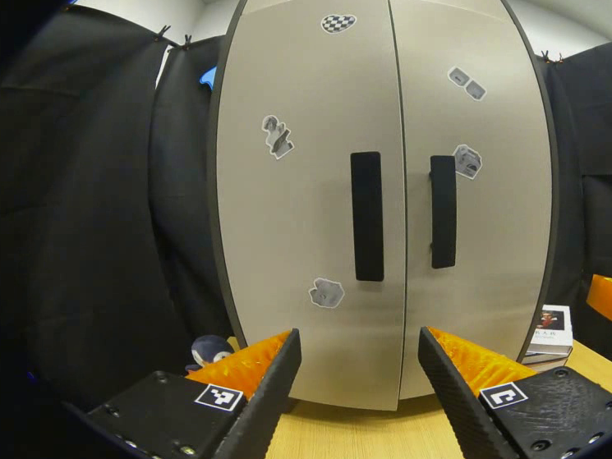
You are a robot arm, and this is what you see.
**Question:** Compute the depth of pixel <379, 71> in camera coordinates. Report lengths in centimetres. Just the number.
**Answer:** 21.8

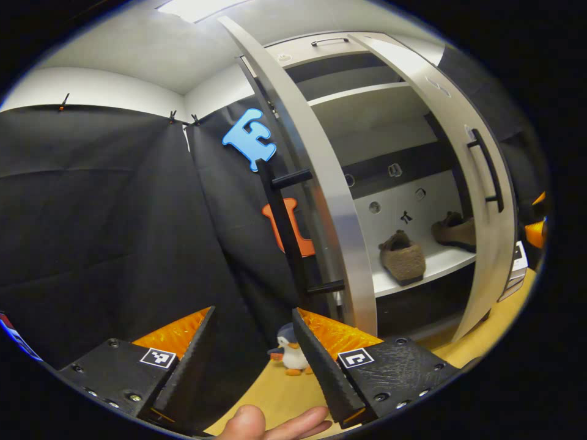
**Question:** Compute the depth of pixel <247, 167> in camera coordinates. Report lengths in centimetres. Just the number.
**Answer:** 91.6

